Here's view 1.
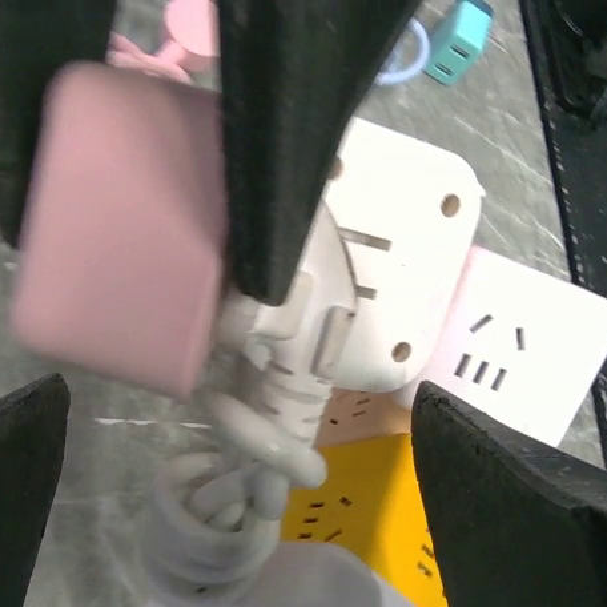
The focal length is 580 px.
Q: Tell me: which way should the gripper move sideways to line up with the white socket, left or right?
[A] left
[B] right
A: B
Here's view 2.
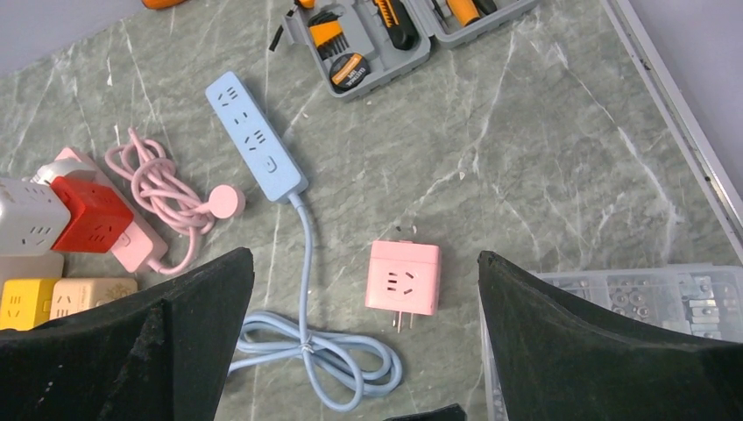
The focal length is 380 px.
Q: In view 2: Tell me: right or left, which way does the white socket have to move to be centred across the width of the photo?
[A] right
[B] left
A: A
